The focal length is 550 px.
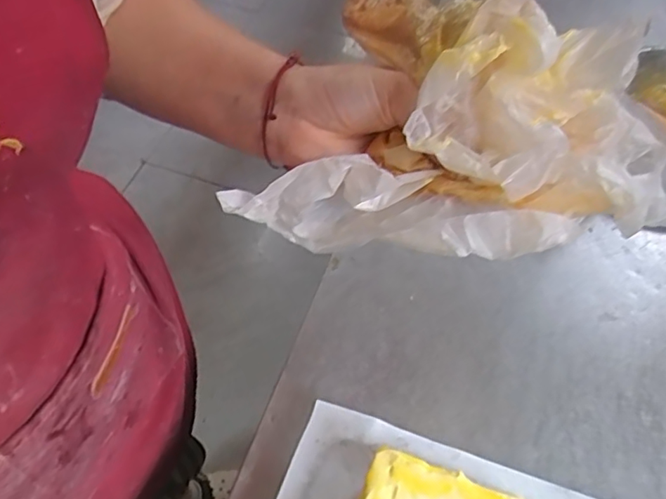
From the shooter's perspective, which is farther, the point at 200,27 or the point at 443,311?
the point at 443,311

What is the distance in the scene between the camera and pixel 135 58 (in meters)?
0.347

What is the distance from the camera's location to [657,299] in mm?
523

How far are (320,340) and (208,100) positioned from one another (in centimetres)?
24.9

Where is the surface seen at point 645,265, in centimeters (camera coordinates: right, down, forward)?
(30.8, 1.6, 53.5)

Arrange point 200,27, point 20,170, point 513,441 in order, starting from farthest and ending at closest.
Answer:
1. point 513,441
2. point 200,27
3. point 20,170

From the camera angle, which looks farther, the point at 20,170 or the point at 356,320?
the point at 356,320

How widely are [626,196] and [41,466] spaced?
15.00 inches

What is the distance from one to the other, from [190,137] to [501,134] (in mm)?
1338

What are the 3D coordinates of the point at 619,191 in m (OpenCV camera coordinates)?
(0.131, -0.026, 0.248)

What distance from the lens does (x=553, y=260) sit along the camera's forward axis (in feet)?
1.759

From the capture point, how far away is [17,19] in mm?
232

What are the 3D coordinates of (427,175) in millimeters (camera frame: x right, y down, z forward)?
(48, -38, 281)

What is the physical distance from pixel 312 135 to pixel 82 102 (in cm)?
11.7

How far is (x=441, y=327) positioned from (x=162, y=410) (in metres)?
0.273

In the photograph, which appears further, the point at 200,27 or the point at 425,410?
the point at 425,410

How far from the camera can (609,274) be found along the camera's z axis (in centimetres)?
53.4

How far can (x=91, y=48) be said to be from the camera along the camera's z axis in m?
0.277

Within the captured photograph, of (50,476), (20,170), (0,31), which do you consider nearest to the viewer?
(0,31)

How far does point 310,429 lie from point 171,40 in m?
0.283

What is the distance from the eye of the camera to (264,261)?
139.1cm

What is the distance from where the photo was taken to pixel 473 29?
0.261 metres

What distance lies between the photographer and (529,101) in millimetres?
281
